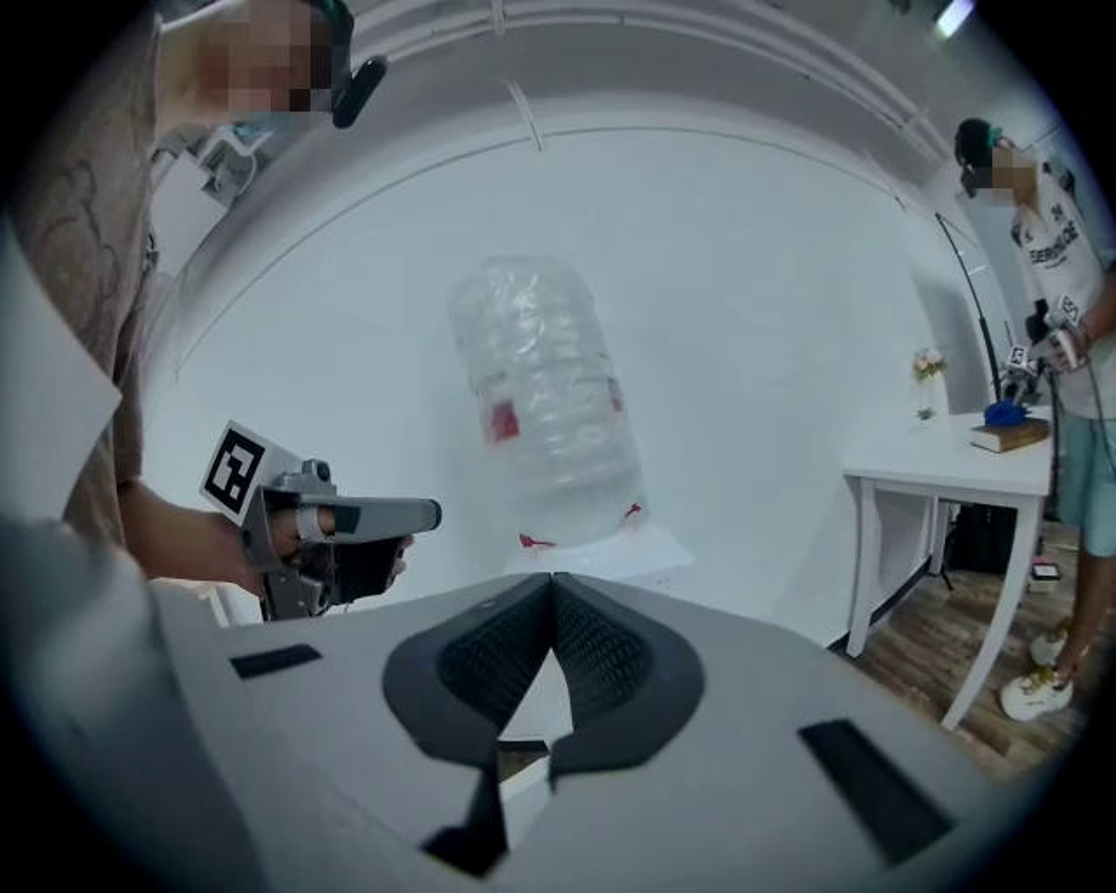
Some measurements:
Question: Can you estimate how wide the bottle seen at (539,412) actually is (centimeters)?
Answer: 23.4

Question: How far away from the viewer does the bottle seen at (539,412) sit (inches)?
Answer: 14.7

